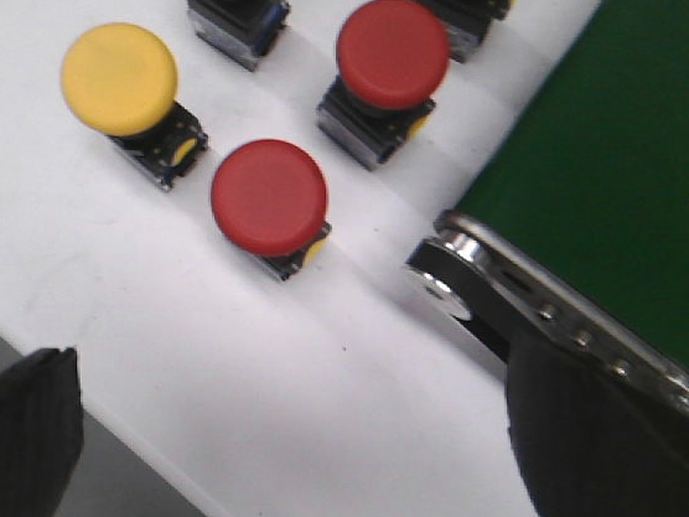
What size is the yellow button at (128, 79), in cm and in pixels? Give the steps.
Real size ≈ 3.6 cm
Opposite edges: (62, 79), (176, 79)
Size in the image = 176 - 62 = 114 px
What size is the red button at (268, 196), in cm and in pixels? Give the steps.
Real size ≈ 3.8 cm
Opposite edges: (268, 139), (268, 256)
Size in the image = 256 - 139 = 117 px
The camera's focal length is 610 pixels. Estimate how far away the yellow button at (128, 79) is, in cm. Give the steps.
Distance from the camera = focal length * real size / size in the image = 610 * 3.6 / 114 = 19.3 cm
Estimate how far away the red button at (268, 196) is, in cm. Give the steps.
Distance from the camera = focal length * real size / size in the image = 610 * 3.8 / 117 = 19.8 cm
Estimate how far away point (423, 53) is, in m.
0.203
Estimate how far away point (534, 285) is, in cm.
19.9
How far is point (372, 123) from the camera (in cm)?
23.6
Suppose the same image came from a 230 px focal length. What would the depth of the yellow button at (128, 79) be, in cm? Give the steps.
Distance from the camera = focal length * real size / size in the image = 230 * 3.6 / 114 = 7.3 cm
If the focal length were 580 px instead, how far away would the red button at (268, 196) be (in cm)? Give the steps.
Distance from the camera = focal length * real size / size in the image = 580 * 3.8 / 117 = 18.8 cm
